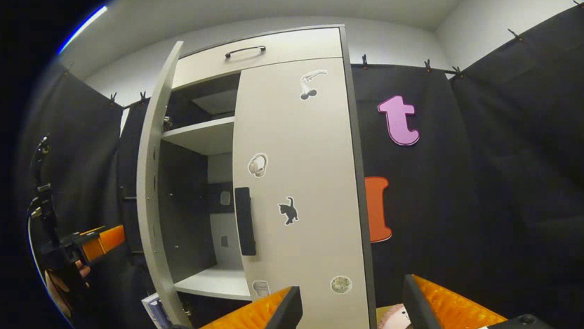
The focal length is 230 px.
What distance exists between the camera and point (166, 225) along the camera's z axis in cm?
55.3

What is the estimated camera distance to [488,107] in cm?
76.7

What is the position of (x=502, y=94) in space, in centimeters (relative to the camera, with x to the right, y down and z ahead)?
(93.4, -42.6, 65.9)

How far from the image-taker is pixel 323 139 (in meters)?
0.480

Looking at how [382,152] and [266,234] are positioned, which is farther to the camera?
[382,152]

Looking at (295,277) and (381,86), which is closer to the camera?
(295,277)

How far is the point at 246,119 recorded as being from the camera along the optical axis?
20.57 inches

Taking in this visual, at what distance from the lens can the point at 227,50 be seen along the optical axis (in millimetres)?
628

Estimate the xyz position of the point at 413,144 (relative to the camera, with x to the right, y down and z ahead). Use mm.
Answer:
(604, -129, 1016)

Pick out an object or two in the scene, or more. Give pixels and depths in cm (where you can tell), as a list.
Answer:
- pale cabinet (288, 211): 45.7 cm
- books (155, 313)
- pink plush toy (395, 325): 58.5 cm

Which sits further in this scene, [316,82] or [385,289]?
[385,289]

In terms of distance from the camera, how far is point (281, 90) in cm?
52.7

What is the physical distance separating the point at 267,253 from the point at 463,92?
1.313 m

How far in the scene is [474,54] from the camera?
1138 millimetres

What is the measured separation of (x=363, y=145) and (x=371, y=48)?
3.887ft

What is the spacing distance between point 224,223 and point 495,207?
1.256 metres

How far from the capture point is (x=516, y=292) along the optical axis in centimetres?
46.4

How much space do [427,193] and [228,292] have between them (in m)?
0.987
